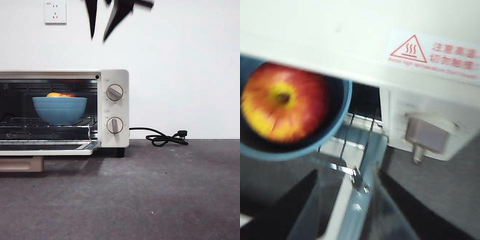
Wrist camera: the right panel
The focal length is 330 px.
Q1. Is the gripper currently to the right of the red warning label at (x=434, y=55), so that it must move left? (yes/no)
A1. No.

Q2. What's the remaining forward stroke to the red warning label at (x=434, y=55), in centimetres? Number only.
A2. 6.9

